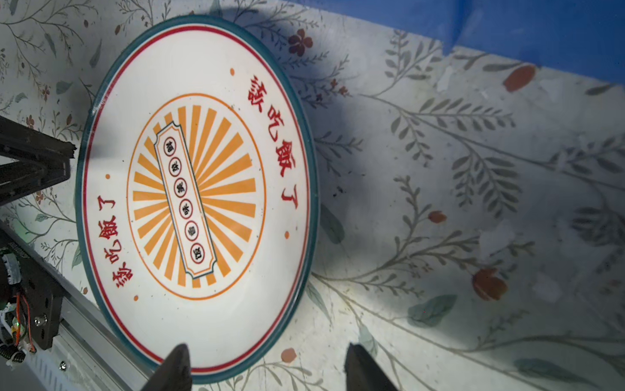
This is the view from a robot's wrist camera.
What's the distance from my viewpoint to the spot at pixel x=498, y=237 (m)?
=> 0.133 m, roughly.
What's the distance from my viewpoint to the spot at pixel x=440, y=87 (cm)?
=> Estimated at 14.0 cm.
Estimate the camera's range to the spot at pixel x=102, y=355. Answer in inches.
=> I'd estimate 9.5 in.
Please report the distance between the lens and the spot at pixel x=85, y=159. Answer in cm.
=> 19.8 cm from the camera.
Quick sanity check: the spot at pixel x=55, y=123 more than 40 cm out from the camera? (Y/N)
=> N.
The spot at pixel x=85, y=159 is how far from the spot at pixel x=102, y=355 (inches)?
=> They're about 6.8 in apart.
